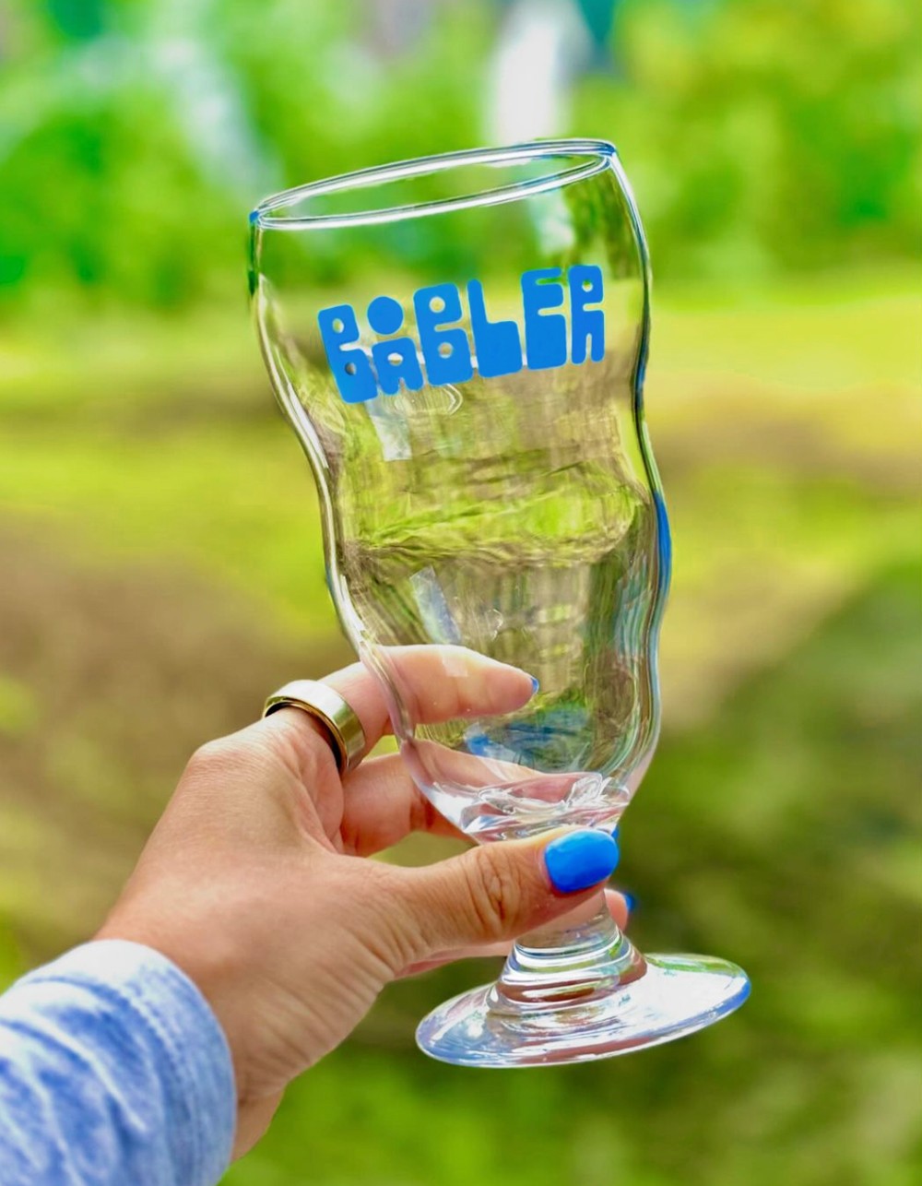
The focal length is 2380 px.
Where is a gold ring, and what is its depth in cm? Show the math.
Location: (326, 716)
Endpoints: (287, 683), (364, 751)
Size in pixels = √((364 - 287)² + (751 - 683)²) = 103 px
Actual size ≈ 2.2 cm
Depth = focal length · actual size / size in pixels = 2380 · 2.2 / 103 = 50.8 cm
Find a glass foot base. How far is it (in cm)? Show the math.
Location: (586, 1021)
Endpoints: (420, 1048), (748, 988)
Size in pixels = √((748 - 420)² + (1048 - 988)²) = 333 px
Actual size ≈ 6.4 cm
Depth = focal length · actual size / size in pixels = 2380 · 6.4 / 333 = 45.7 cm
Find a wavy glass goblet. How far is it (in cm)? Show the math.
Location: (492, 531)
Endpoints: (428, 161), (585, 1058)
Size in pixels = √((585 - 428)² + (1058 - 161)²) = 911 px
Actual size ≈ 16.8 cm
Depth = focal length · actual size / size in pixels = 2380 · 16.8 / 911 = 43.9 cm
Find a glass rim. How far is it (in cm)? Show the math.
Location: (435, 166)
Endpoints: (250, 216), (617, 152)
Size in pixels = √((617 - 250)² + (216 - 152)²) = 373 px
Actual size ≈ 6.7 cm
Depth = focal length · actual size / size in pixels = 2380 · 6.7 / 373 = 42.8 cm
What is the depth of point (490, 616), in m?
0.44
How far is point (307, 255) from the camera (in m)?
0.44
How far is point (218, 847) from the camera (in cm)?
44.7
